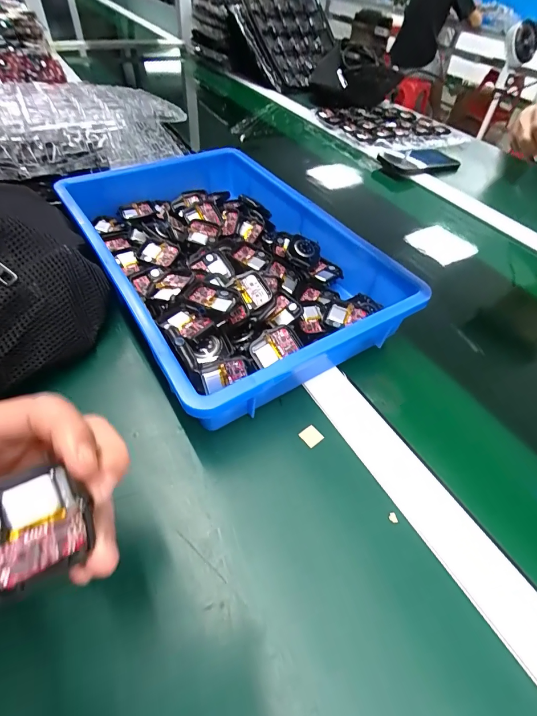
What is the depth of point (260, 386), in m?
0.367
